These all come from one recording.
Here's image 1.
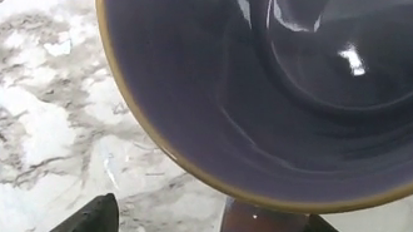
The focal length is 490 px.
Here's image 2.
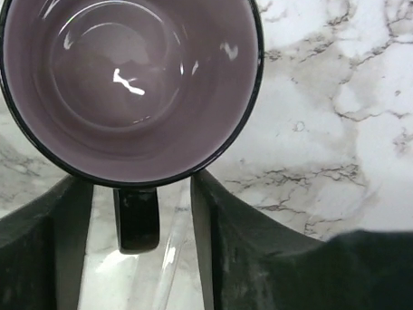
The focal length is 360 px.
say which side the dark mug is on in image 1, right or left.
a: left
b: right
b
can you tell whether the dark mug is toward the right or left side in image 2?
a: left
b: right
a
